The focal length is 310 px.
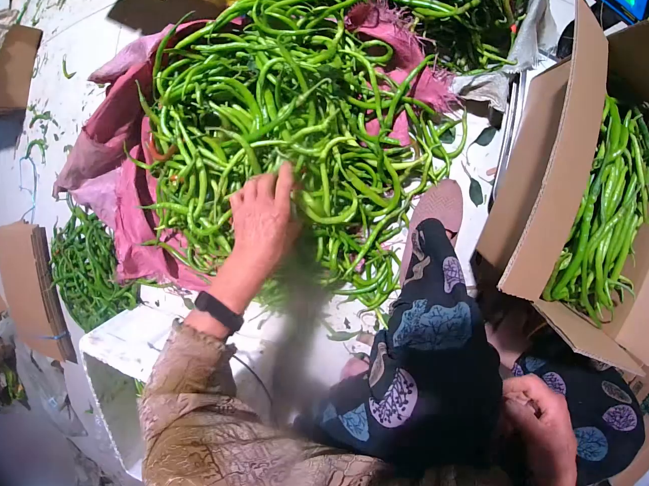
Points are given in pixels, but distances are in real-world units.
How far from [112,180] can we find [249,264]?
54.5 cm

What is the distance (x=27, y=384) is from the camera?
1.138m

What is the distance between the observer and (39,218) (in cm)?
79.2

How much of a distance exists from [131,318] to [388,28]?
0.870m

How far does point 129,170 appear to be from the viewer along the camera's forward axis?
61.9cm

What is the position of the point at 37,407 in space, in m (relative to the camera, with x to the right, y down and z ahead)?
(-1.936, 1.140, 1.169)

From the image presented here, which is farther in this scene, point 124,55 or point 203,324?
point 124,55

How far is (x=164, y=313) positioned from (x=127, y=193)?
0.335 metres

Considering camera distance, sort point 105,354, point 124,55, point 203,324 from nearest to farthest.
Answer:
point 203,324 → point 124,55 → point 105,354

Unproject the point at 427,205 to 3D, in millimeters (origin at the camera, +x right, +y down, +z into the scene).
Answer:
(197, -72, 565)

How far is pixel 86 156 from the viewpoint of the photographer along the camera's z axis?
0.551m

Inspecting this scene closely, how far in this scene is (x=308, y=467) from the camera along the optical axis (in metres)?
0.214

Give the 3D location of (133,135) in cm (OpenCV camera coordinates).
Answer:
(-46.0, -26.7, 61.5)

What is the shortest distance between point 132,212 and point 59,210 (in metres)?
0.449

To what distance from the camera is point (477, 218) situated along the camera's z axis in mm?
578

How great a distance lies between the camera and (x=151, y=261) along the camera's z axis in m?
0.664

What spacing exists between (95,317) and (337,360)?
2.472 feet

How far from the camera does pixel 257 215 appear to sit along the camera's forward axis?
40.1 centimetres

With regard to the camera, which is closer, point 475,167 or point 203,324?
point 203,324

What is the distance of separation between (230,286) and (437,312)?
0.787 feet

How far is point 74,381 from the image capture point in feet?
3.188

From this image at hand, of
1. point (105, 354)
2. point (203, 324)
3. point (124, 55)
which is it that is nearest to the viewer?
point (203, 324)
